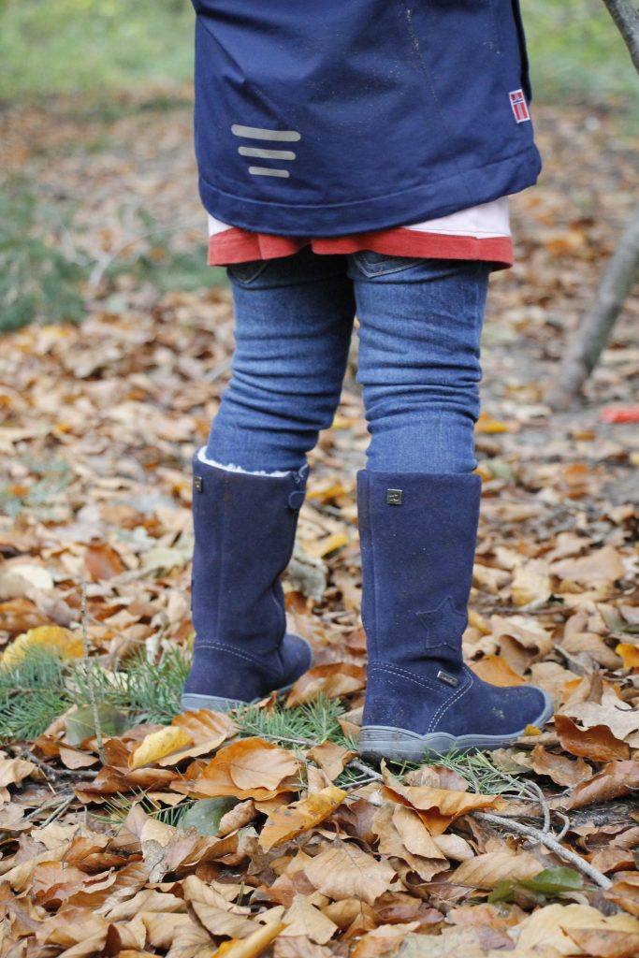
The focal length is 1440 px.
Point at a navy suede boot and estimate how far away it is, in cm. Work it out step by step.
Position in the image: (427, 623)
Endpoints: (403, 473), (446, 749)
Apparent size = sqrt((446 - 403)^2 + (749 - 473)^2) = 279 px
Actual size: about 24.5 cm
Depth = focal length * actual size / apparent size = 1440 * 24.5 / 279 = 126.5 cm
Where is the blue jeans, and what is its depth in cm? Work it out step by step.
Position in the image: (389, 364)
Endpoints: (232, 375), (479, 343)
Apparent size = sqrt((479 - 232)^2 + (375 - 343)^2) = 249 px
Actual size: about 22.0 cm
Depth = focal length * actual size / apparent size = 1440 * 22.0 / 249 = 127.2 cm
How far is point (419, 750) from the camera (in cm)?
126.2
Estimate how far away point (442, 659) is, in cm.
126.8
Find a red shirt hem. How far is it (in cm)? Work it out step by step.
Position in the image: (355, 243)
Endpoints: (210, 246), (510, 246)
Apparent size = 510 - 210 = 300 px
Actual size: about 25.1 cm
Depth = focal length * actual size / apparent size = 1440 * 25.1 / 300 = 120.5 cm
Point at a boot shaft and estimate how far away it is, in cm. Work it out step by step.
Position in the image: (416, 561)
Endpoints: (409, 663), (418, 473)
Apparent size = sqrt((418 - 409)^2 + (663 - 473)^2) = 190 px
Actual size: about 16.5 cm
Depth = focal length * actual size / apparent size = 1440 * 16.5 / 190 = 125.1 cm
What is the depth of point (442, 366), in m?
1.237
